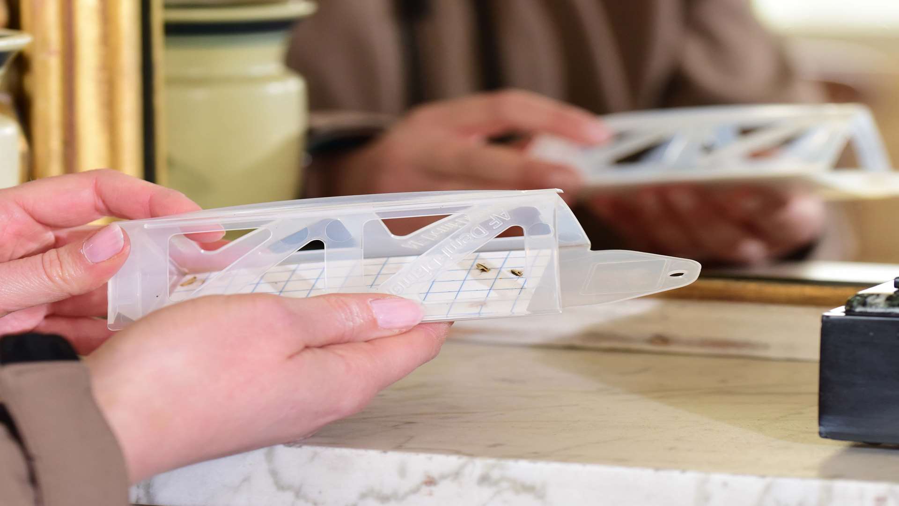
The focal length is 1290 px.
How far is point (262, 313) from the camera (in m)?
0.519
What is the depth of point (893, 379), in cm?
52.2
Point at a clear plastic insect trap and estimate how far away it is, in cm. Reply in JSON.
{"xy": [387, 257], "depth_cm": 57.9}
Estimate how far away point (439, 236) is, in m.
0.571
